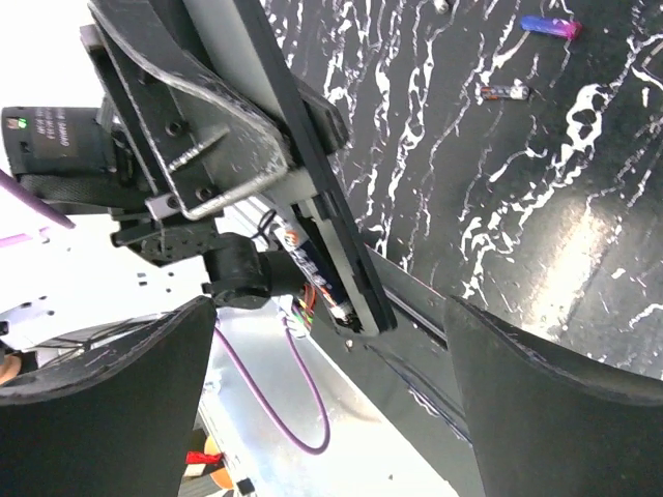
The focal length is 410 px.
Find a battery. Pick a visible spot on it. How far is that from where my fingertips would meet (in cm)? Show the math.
Where the fingertips would meet: at (330, 305), depth ≈ 14.9 cm
Battery: at (291, 233), depth ≈ 14.9 cm
Forward = object depth - fingertip depth = 14.9 - 14.9 = 0.0 cm
Right of the fingertips ≈ -1.4 cm
Down from the fingertips ≈ -2.6 cm
Total distance = sqrt(forward^2 + right^2 + down^2) = sqrt(0.0^2 + (-1.4)^2 + (-2.6)^2) = 3.0 cm
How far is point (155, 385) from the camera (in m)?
0.098
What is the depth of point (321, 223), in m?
0.137
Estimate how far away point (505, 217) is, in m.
0.335
